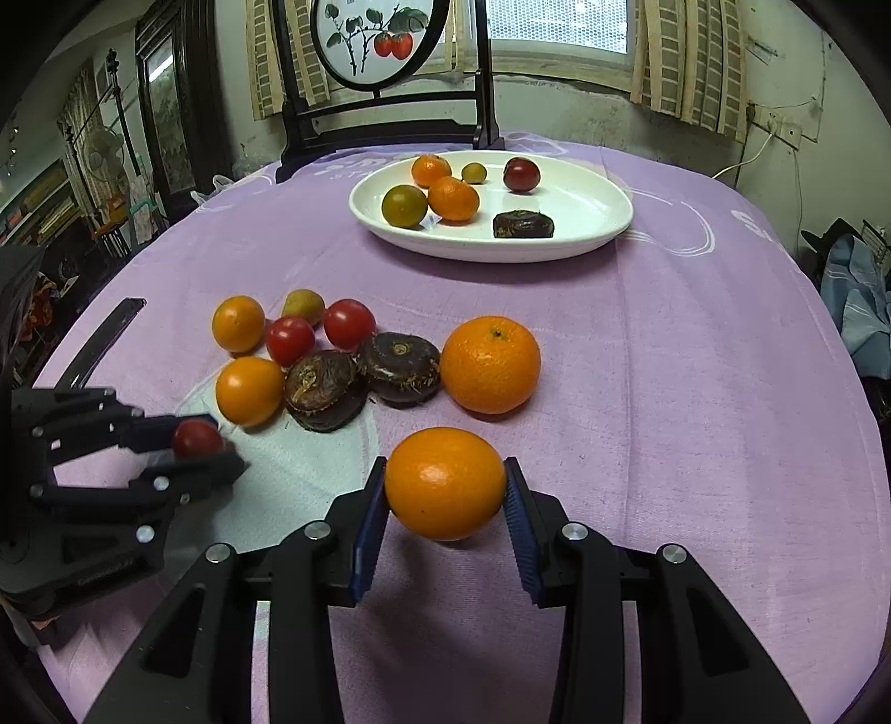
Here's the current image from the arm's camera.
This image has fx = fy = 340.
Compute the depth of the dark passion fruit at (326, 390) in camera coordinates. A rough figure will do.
The dark passion fruit at (326, 390) appears at a camera distance of 6 inches.
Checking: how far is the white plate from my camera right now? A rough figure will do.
The white plate is at a depth of 11 inches.
